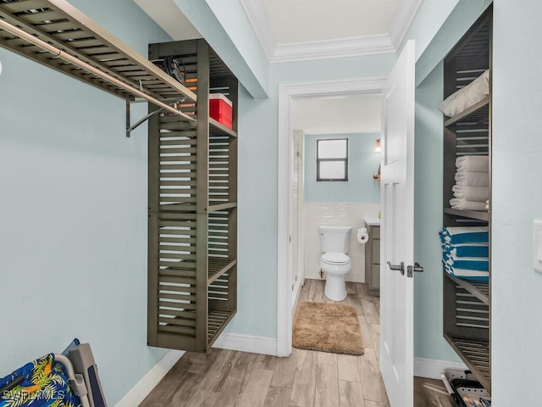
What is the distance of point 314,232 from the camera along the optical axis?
15.5 ft

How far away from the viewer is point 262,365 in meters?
2.24

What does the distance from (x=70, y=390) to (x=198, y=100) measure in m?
1.47

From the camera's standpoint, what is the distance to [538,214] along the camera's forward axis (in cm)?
75

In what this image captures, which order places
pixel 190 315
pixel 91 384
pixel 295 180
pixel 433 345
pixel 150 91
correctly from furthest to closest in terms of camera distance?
1. pixel 295 180
2. pixel 433 345
3. pixel 190 315
4. pixel 150 91
5. pixel 91 384

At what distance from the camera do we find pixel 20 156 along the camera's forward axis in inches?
42.4

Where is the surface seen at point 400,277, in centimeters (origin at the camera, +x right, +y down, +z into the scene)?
(70, 40, 162)

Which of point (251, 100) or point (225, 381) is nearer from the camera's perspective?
point (225, 381)

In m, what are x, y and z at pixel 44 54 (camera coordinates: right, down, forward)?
(-0.82, -0.54, 1.08)

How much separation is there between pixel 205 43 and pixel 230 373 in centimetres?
217

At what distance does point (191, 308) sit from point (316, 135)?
12.2 feet

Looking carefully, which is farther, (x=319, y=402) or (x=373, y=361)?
(x=373, y=361)

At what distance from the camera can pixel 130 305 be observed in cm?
171

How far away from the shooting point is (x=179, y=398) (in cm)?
185

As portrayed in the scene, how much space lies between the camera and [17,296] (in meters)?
1.08

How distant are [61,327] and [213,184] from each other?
4.74 ft

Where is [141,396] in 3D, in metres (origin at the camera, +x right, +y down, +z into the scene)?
(-0.78, 1.17, 1.81)

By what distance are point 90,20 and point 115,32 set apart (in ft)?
2.53

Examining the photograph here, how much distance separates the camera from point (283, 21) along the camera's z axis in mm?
1985

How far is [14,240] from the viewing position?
1.07m

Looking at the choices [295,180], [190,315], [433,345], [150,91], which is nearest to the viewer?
[150,91]

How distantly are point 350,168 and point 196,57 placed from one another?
11.0 feet

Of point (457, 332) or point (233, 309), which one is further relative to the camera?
point (233, 309)
